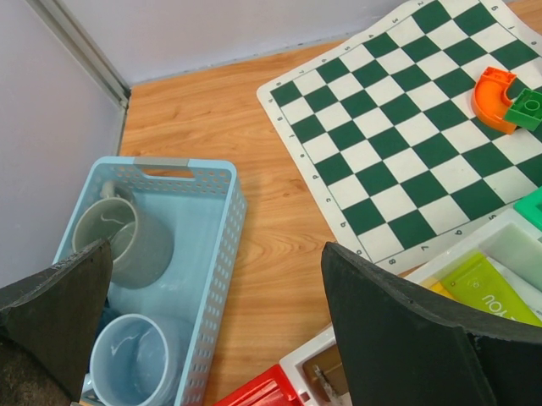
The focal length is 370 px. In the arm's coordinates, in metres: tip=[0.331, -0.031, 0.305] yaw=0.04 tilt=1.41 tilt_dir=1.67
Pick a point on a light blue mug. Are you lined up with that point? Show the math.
Light blue mug: pixel (129, 360)
Going straight down, the gripper lands at: (308, 347)
Error right in the picture: about -0.200 m
Error up in the picture: about -0.011 m
Picture right, in the arm's axes = (cos(yaw), sin(yaw)) = (cos(0.04), sin(0.04)) = (0.999, 0.040)
Picture up, in the arm's axes = (-sin(yaw), cos(yaw)) = (-0.040, 0.999)
Move = error right * picture right + error up * picture up = -0.200 * (0.999, 0.040) + (-0.011) * (-0.040, 0.999) = (-0.199, -0.019) m
Goal = tip + move = (0.331, -0.031) + (-0.199, -0.019) = (0.132, -0.050) m
Length of the move = sqrt((-0.199)^2 + (-0.019)^2) = 0.200 m
Lined up (within 0.02 m)? 0.200 >= 0.02, so no
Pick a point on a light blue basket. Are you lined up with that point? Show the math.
Light blue basket: pixel (228, 220)
Going straight down, the gripper lands at: (308, 347)
Error right in the picture: about -0.064 m
Error up in the picture: about 0.125 m
Picture right, in the arm's axes = (cos(yaw), sin(yaw)) = (cos(0.04), sin(0.04)) = (0.999, 0.040)
Picture up, in the arm's axes = (-sin(yaw), cos(yaw)) = (-0.040, 0.999)
Move = error right * picture right + error up * picture up = -0.064 * (0.999, 0.040) + 0.125 * (-0.040, 0.999) = (-0.069, 0.122) m
Goal = tip + move = (0.331, -0.031) + (-0.069, 0.122) = (0.262, 0.091) m
Length of the move = sqrt((-0.069)^2 + 0.122^2) = 0.140 m
Lined up (within 0.02 m)? 0.140 >= 0.02, so no
